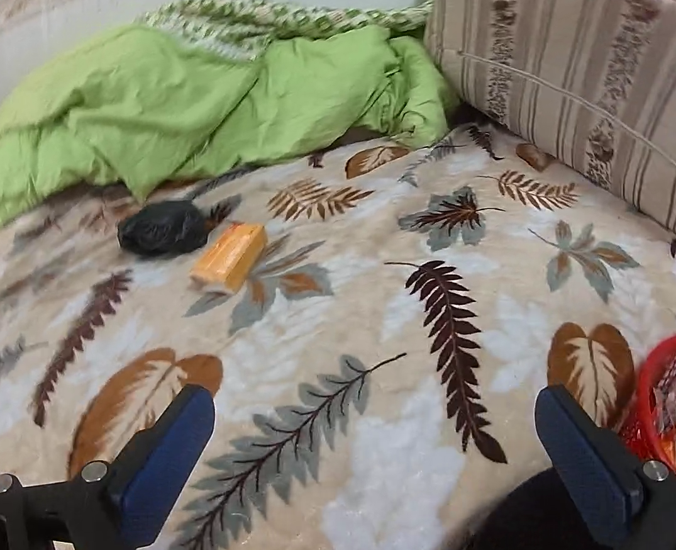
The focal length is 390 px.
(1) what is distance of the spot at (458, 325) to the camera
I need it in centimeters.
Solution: 33.0
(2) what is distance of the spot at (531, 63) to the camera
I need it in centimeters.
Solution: 56.4
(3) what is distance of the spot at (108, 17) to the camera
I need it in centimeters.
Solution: 69.4
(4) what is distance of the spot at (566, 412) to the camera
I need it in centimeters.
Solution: 8.7
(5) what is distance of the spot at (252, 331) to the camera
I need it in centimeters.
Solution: 35.5
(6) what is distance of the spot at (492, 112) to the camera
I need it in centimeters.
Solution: 73.3
